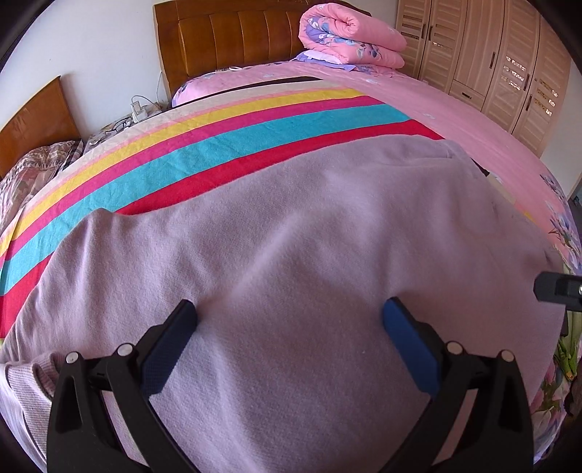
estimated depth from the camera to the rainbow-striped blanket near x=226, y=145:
0.220 m.
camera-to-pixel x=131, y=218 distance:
0.139 m.
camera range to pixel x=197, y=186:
0.180 m.
